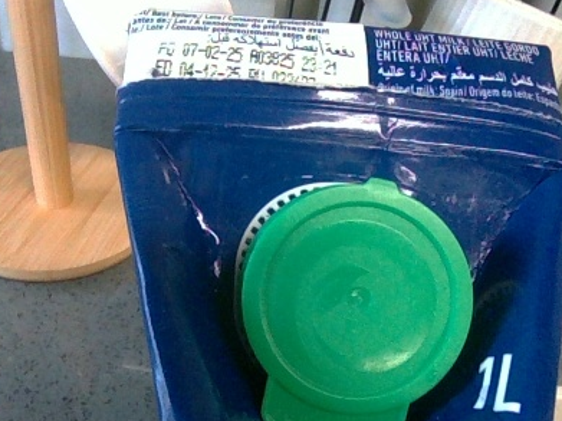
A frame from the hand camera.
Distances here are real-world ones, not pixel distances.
distance the spot at (285, 288) to the spot at (65, 305):
25.9 cm.
less depth (the spot at (285, 288) vs the spot at (99, 214)):
The spot at (285, 288).
depth of the spot at (508, 280):
7.6 cm.
